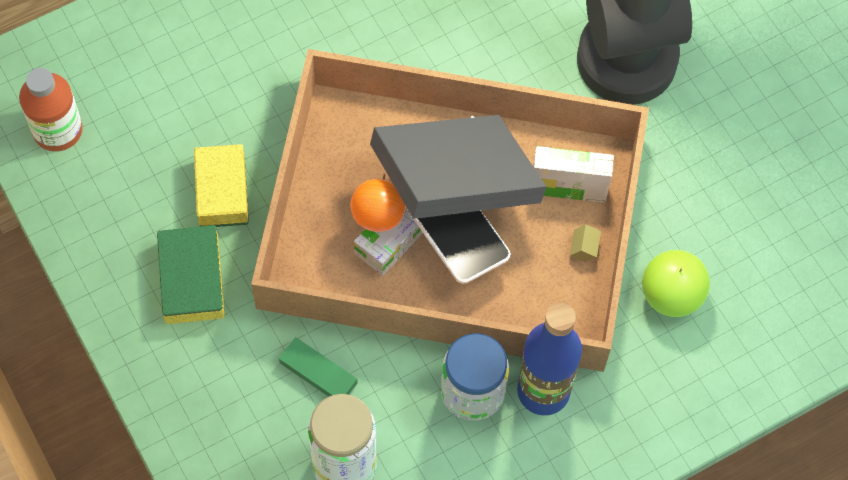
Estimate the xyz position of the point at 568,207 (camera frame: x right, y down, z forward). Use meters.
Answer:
(0.168, -0.038, 2.203)

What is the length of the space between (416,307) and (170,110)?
385 mm

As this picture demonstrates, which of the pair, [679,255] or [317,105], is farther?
[317,105]

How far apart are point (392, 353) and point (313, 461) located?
181 mm

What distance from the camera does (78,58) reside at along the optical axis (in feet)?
7.460

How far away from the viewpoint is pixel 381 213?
2.096 m

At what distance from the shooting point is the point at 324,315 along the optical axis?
2.129 metres

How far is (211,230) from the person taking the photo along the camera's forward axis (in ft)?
7.065

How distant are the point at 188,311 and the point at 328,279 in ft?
0.542

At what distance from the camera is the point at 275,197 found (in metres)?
2.123

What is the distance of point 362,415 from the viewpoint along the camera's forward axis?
76.50 inches

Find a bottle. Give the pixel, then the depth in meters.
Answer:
(50, 110), 2.142 meters

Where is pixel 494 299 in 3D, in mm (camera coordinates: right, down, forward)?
(80, 68, 2157)

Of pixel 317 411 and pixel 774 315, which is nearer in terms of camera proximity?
pixel 317 411

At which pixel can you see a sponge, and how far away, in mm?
(221,185), 2170 mm

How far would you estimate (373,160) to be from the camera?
2223mm

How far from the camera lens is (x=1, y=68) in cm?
226.7

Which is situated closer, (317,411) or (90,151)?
(317,411)

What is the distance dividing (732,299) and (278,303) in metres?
0.518
